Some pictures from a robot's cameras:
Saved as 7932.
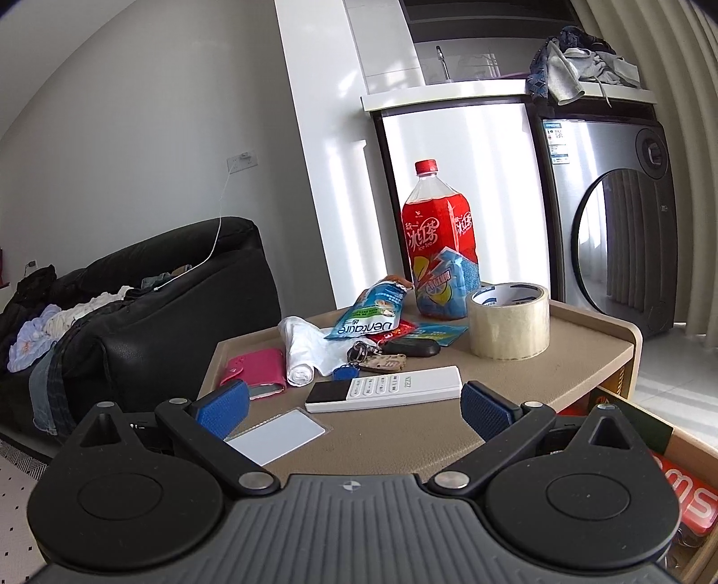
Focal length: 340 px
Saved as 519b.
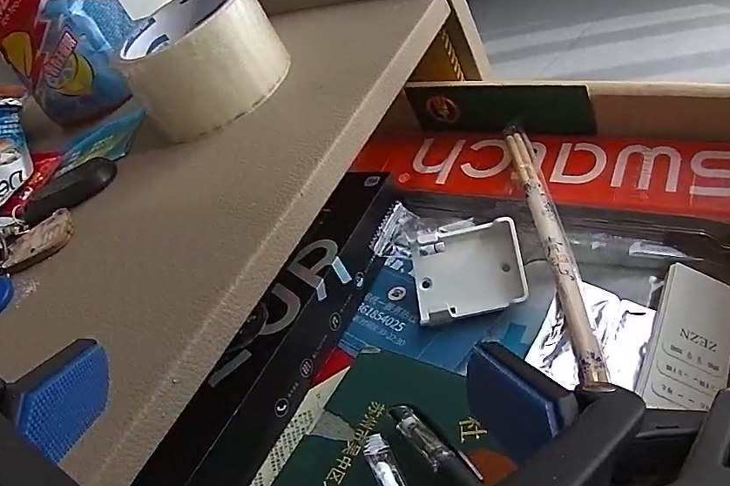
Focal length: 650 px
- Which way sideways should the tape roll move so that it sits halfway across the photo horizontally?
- Right
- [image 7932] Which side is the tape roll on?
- Right
